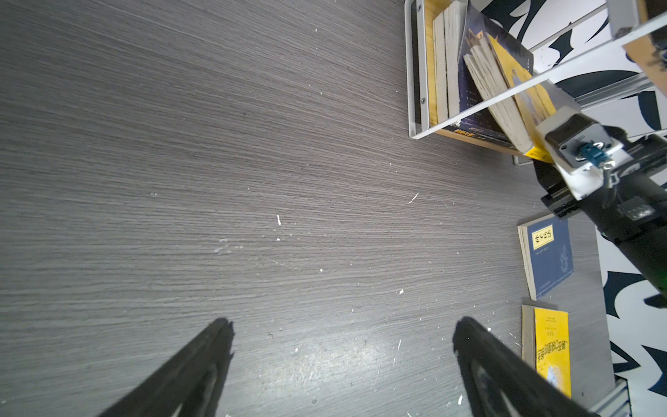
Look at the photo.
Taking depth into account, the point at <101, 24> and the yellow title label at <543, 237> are 68.3 centimetres apart.
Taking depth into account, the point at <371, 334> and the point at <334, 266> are 8.9 centimetres apart.
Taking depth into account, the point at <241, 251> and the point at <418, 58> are 34.2 centimetres apart.
